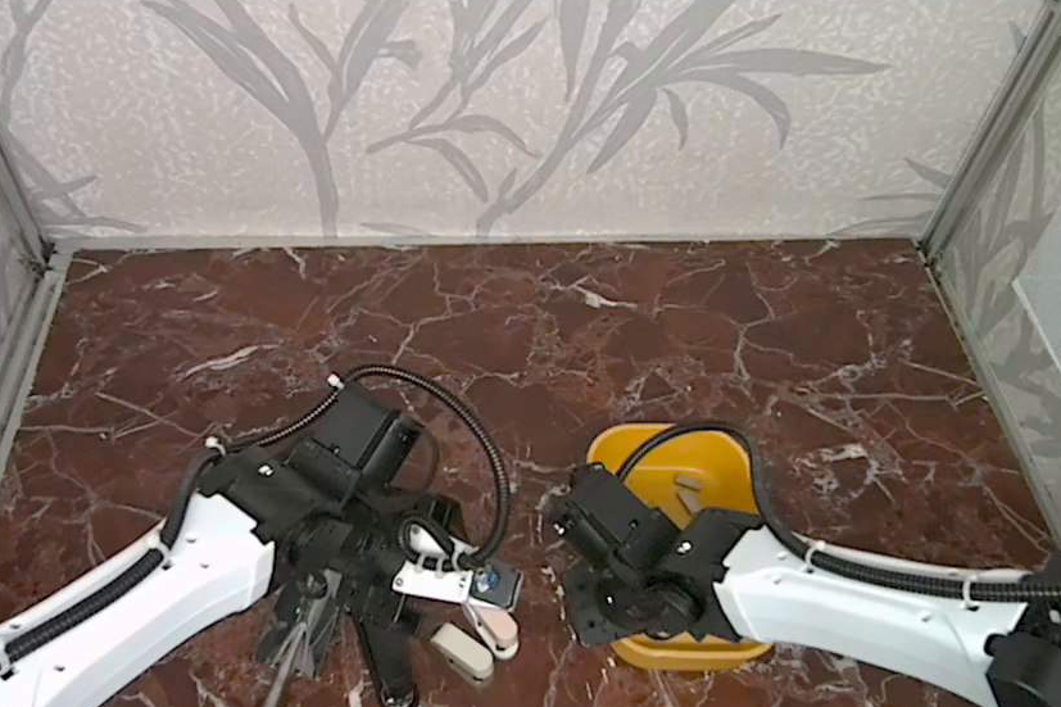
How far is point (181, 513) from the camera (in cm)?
55.2
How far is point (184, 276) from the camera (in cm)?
120.7
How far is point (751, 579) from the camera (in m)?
0.598
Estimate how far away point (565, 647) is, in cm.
90.1
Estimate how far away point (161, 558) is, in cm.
52.0
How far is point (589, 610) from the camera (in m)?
0.799
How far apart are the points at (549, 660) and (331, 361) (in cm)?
42.6
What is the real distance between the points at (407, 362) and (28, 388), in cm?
44.0
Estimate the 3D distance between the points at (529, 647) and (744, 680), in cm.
20.2
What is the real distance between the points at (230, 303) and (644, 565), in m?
0.667
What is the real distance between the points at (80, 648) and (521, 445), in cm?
63.5
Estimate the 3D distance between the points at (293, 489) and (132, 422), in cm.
53.6
